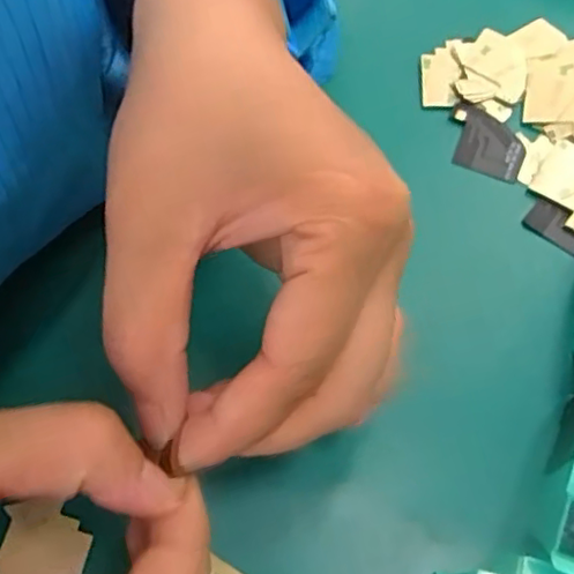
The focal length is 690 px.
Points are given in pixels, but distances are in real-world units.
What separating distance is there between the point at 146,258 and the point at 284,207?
0.04 m

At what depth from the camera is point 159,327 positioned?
0.17 meters

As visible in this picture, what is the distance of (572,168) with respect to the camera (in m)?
0.31

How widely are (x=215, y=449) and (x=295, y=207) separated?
0.06 metres

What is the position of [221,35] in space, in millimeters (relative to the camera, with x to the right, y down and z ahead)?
(-17, -62, 180)

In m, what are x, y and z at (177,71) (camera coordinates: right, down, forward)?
(-0.028, -0.053, 0.178)

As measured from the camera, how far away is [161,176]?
0.567ft

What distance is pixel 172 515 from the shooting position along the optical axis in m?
0.17

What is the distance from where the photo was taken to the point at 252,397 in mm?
171

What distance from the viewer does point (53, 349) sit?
0.849 feet

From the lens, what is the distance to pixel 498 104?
32.3cm

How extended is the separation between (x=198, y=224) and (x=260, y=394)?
0.146ft

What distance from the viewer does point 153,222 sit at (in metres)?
0.17

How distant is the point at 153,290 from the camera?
0.17m

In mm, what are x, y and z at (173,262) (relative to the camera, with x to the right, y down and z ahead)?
(-28, -5, 174)
